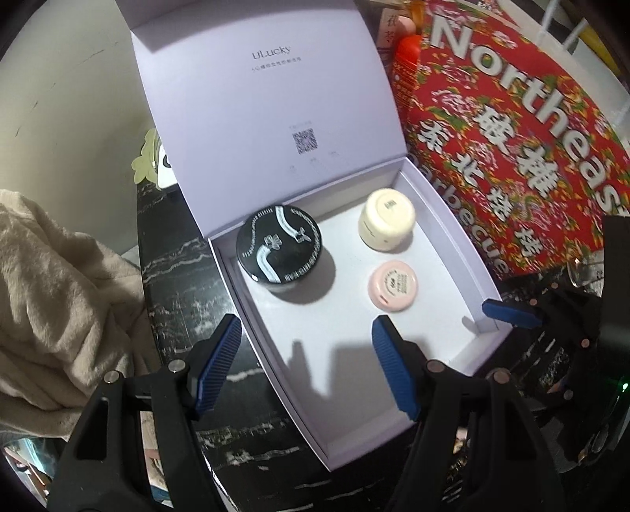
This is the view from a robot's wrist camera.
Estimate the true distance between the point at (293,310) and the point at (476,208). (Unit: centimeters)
23.4
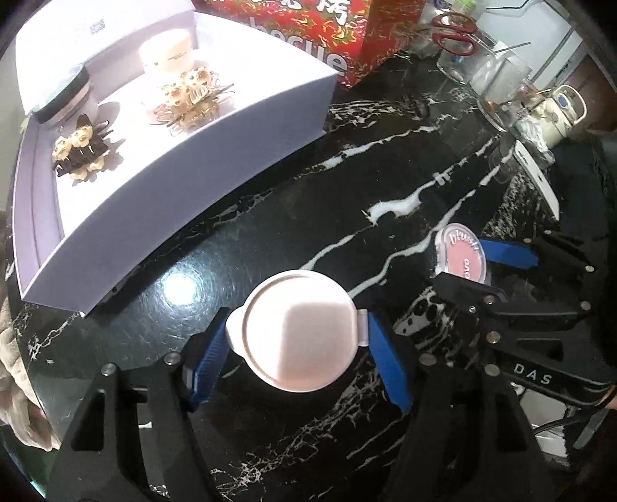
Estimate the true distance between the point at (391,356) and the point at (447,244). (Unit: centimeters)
10.6
